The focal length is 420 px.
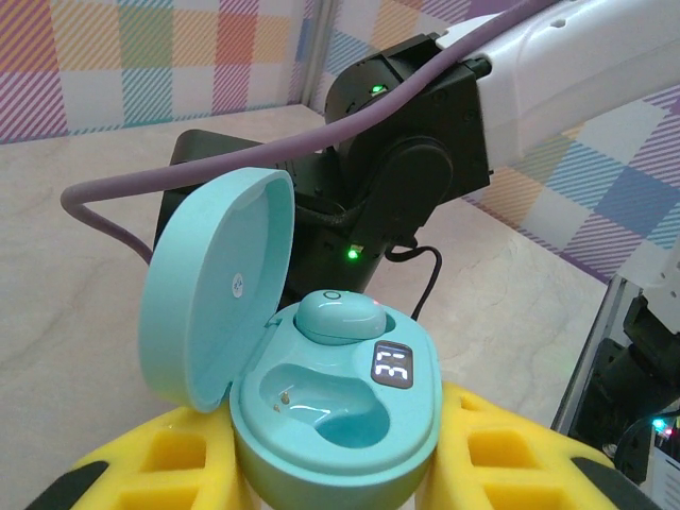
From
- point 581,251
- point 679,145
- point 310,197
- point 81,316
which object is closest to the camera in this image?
point 310,197

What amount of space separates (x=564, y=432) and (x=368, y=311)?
429mm

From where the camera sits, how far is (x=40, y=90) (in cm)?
56.4

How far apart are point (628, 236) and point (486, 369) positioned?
420 millimetres

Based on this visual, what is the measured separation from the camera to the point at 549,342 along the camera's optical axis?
52.0cm

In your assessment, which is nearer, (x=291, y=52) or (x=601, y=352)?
(x=601, y=352)

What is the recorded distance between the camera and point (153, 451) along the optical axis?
0.07m

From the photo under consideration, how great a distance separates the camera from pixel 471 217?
0.73m

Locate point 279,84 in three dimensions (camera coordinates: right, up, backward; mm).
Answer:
(-118, 377, -911)

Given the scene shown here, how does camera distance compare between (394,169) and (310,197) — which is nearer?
(394,169)

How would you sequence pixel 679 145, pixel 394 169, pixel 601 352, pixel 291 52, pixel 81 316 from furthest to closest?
pixel 291 52
pixel 679 145
pixel 601 352
pixel 81 316
pixel 394 169

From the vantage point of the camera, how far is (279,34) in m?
0.83

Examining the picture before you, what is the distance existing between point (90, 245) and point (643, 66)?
47.9 centimetres

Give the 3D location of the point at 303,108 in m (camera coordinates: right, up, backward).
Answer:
(-0.068, 0.327, -0.922)

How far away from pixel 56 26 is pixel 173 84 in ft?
0.64

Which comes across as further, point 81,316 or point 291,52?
point 291,52

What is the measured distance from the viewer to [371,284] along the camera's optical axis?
51.5 centimetres

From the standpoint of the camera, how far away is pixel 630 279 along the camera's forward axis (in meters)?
0.70

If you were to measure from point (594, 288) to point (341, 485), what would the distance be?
2.369 ft

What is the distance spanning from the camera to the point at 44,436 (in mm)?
292

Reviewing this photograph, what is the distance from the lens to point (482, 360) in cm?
46.5

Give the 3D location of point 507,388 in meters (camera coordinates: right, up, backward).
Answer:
(0.185, -0.140, -0.442)

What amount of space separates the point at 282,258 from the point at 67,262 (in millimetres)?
399
